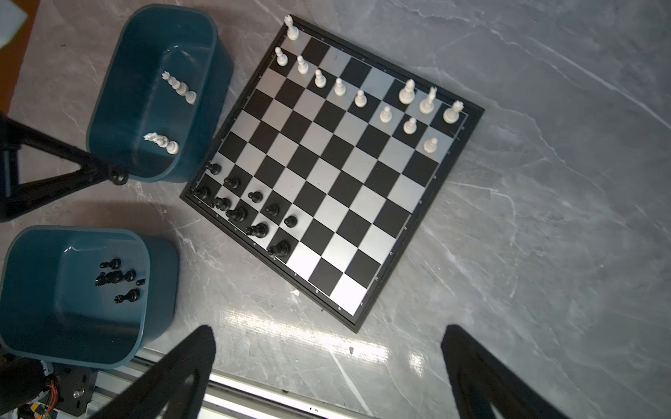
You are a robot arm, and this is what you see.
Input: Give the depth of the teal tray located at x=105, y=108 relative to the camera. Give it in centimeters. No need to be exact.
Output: Depth: 36 cm.
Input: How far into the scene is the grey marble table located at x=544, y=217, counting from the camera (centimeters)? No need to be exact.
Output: It's roughly 30 cm from the lens.
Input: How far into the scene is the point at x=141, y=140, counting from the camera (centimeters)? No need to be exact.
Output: The depth is 40 cm.
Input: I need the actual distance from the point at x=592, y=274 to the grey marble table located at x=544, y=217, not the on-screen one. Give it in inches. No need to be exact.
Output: I'd say 3 in.
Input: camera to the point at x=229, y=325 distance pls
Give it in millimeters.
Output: 345 mm, roughly.
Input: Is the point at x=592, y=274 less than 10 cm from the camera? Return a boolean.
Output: False
